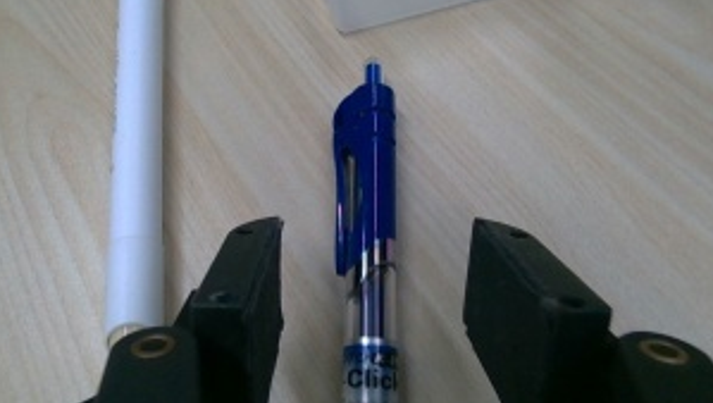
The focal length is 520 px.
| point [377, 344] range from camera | 10.8 centimetres. |
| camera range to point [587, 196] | 13.4 centimetres. |
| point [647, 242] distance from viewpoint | 12.9 centimetres. |
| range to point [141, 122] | 13.3 centimetres. |
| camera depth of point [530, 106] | 14.6 centimetres. |
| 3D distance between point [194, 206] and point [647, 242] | 11.3 centimetres. |
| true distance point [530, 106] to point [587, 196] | 2.9 centimetres. |
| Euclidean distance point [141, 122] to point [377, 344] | 8.3 centimetres. |
